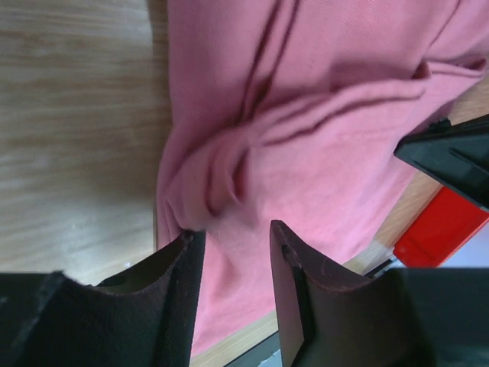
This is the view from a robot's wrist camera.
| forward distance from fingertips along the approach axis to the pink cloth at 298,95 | 3 centimetres. |
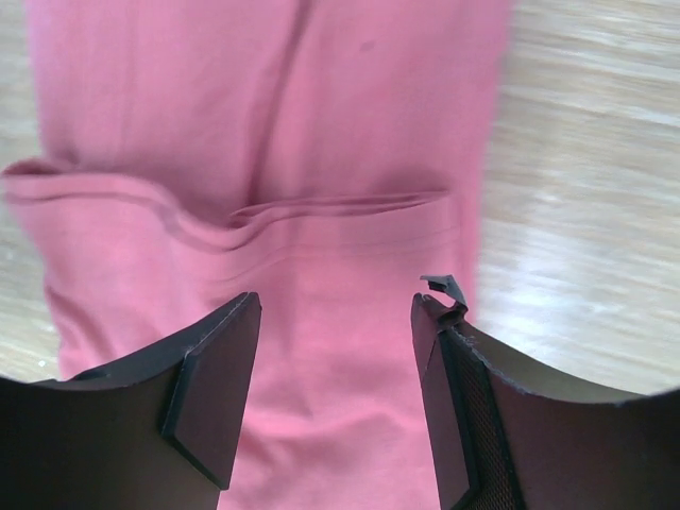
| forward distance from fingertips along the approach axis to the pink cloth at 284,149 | 9 centimetres. |
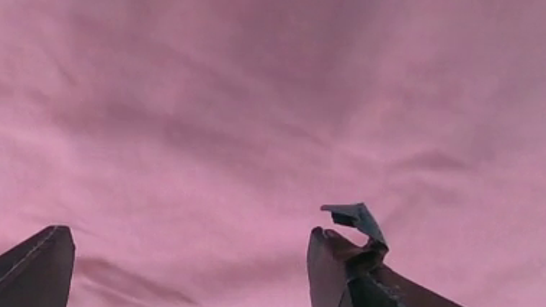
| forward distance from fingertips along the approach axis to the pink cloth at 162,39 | 5 centimetres. |
